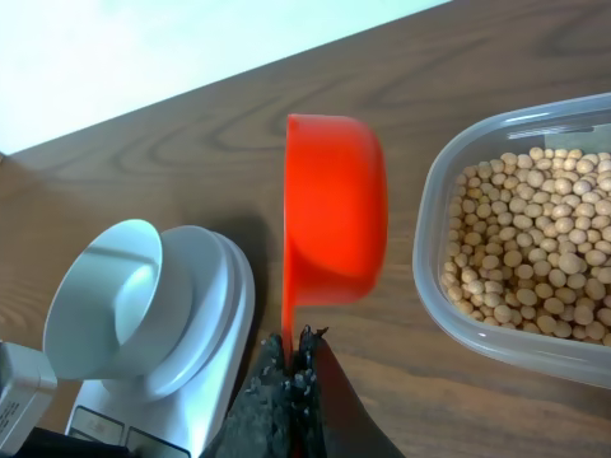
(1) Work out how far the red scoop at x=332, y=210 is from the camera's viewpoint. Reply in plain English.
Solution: The distance between the lens and the red scoop at x=332, y=210 is 9.9 centimetres.
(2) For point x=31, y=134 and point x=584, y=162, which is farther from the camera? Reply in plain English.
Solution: Measured from the camera, the farther of point x=31, y=134 and point x=584, y=162 is point x=31, y=134.
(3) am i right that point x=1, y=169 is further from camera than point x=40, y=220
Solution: yes
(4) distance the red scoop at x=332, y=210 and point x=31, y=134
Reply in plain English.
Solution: The vector from the red scoop at x=332, y=210 to point x=31, y=134 has a length of 88.8 centimetres.
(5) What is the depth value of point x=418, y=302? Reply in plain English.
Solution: From the viewpoint of this photo, point x=418, y=302 is 25.5 centimetres away.
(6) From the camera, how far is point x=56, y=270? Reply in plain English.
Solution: In camera coordinates, point x=56, y=270 has a depth of 50.8 centimetres.
